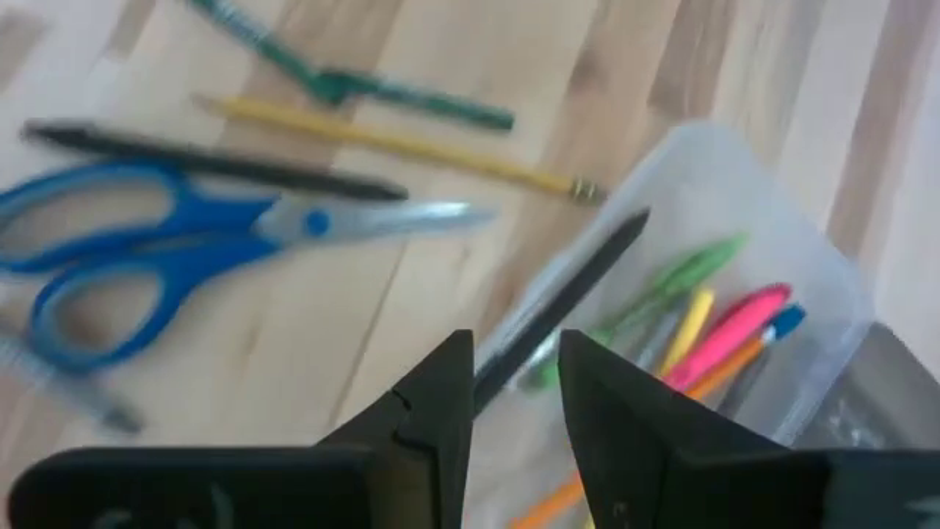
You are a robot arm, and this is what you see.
Q1. Which would survive longer if the image were gradually cropped from the right: the yellow pencil at (397, 144) or the black pen at (221, 159)?
A1. The black pen.

Q2. Suppose the image is cut in two down the middle and only the left piece is saved. Is the black pen at (221, 159) in the saved piece?
A2. Yes.

Q3. Were the yellow pencil at (397, 144) moved across to the gripper's other side, would it appear right of the gripper in the image?
A3. Yes.

